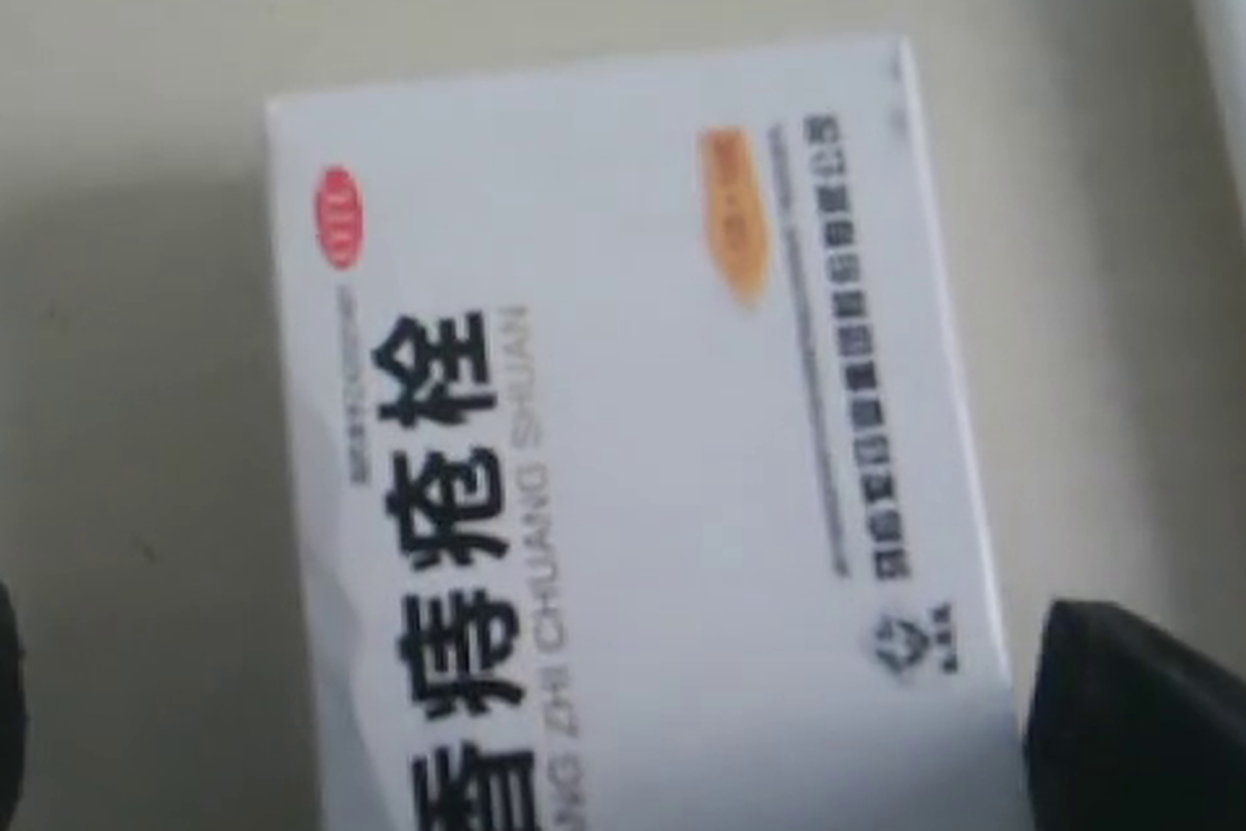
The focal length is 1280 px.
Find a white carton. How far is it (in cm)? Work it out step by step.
Pixel: (642, 558)
Endpoints: (306, 589), (986, 530)
Size in the image = sqrt((986 - 306)^2 + (589 - 530)^2) = 683 px
Real size ≈ 5.1 cm
Distance from the camera = focal length * real size / size in the image = 1280 * 5.1 / 683 = 9.6 cm
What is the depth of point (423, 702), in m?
0.10
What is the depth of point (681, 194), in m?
0.10
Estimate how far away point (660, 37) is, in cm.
14.4
